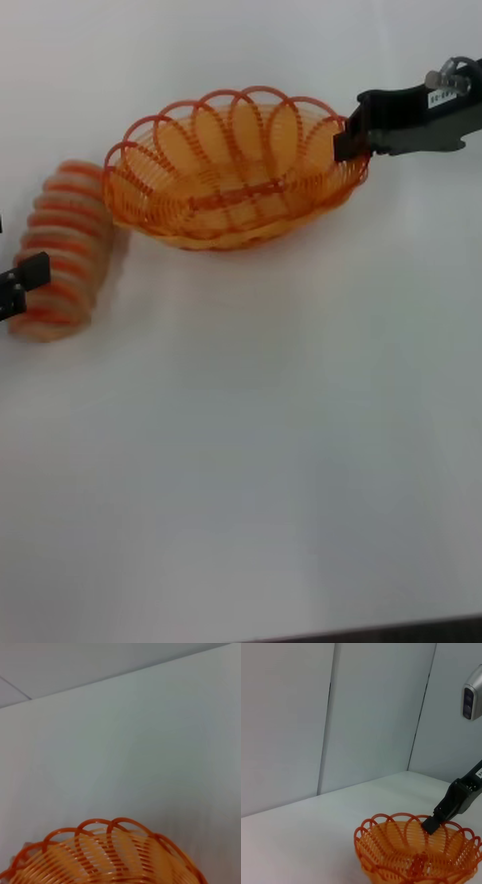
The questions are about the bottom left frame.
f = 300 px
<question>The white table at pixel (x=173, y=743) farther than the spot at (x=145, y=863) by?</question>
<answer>5.5 cm</answer>
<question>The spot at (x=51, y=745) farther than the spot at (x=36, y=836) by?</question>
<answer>6.0 cm</answer>
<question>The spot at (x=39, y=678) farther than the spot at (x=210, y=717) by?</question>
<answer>14.8 cm</answer>
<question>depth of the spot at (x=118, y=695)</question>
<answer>39.4 cm</answer>
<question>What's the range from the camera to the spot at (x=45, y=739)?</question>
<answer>44.5 cm</answer>
